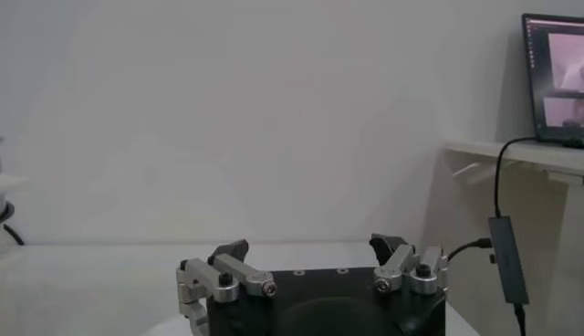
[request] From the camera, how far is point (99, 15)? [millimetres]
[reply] 520
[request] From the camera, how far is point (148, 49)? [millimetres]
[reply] 536
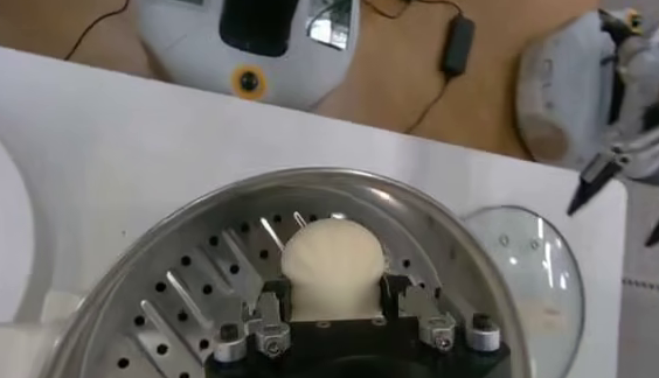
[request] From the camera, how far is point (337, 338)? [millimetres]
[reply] 152
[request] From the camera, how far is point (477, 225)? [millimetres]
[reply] 517
